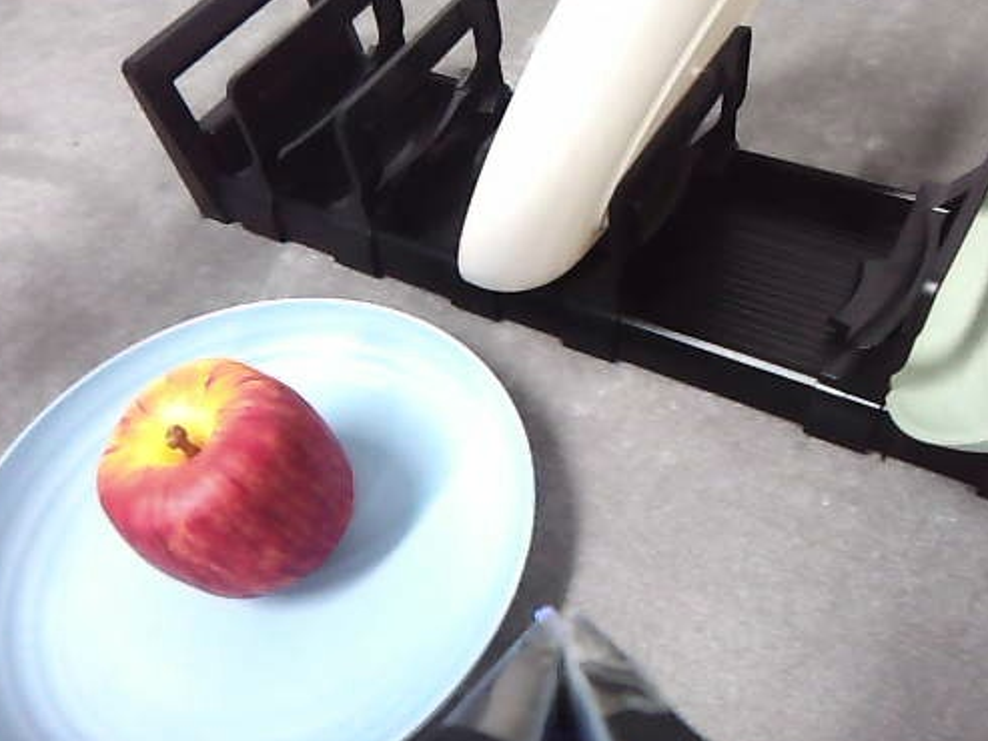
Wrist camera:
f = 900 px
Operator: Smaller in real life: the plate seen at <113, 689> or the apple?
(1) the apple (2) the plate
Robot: 1
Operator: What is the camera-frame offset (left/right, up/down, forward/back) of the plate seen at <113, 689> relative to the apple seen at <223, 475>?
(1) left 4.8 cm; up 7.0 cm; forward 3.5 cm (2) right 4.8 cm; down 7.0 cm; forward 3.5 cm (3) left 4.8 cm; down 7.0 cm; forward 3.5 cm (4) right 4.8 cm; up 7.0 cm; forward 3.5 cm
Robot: 3
